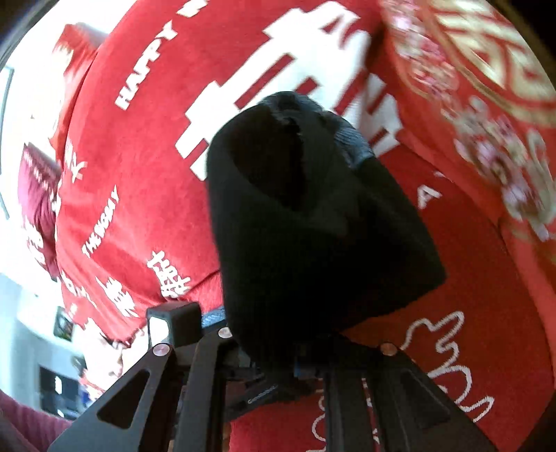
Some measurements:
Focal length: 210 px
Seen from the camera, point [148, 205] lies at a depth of 35.8 cm.
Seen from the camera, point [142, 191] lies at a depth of 35.1 cm.
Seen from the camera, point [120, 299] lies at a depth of 55.5 cm.
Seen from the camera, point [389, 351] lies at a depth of 6.4 cm.
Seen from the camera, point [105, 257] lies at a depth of 47.5 cm.
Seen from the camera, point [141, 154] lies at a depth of 31.4 cm.
